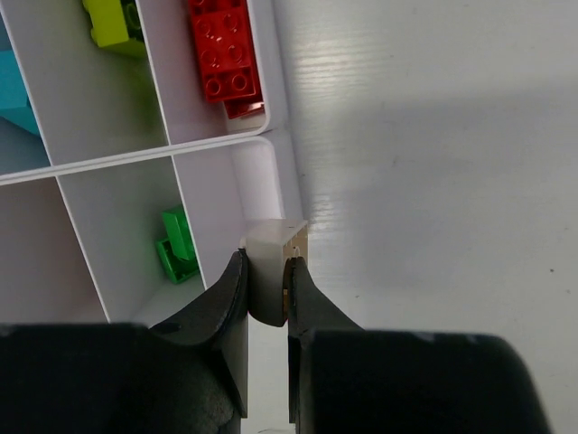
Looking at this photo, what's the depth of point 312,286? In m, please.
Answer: It's 0.107 metres away.
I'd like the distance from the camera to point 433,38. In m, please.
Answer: Approximately 0.224 metres.
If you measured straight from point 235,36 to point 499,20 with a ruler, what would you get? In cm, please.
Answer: About 16.2 centimetres, straight-line.
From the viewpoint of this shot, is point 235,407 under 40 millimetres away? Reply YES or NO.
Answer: NO
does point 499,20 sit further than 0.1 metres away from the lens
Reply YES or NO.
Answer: YES
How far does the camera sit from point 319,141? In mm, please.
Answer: Estimated at 256 millimetres.
